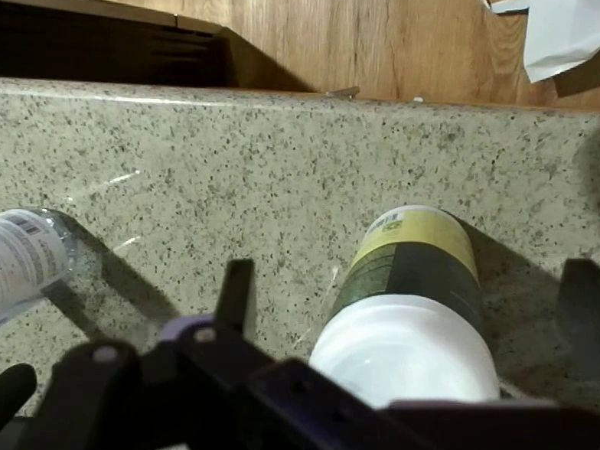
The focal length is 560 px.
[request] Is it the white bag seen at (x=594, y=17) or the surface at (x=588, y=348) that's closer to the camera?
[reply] surface at (x=588, y=348)
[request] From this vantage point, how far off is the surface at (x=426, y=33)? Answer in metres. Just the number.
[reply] 1.181
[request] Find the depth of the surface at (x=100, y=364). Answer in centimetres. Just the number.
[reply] 10.3
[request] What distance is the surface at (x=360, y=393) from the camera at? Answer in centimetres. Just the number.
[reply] 23.0
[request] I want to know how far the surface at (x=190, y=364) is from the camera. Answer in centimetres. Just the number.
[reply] 10.7
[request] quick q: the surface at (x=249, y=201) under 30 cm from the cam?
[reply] No.
